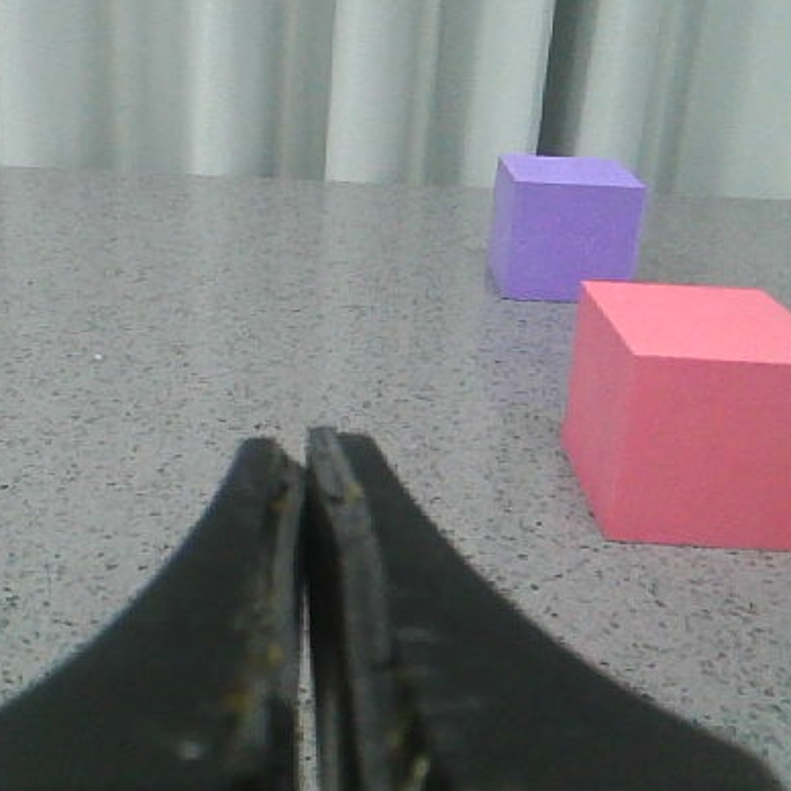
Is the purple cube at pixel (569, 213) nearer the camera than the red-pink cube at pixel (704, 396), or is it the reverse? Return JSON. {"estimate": "red-pink cube"}
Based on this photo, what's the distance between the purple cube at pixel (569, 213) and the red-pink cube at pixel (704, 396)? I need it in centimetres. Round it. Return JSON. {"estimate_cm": 20}
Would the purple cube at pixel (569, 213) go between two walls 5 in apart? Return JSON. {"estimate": true}
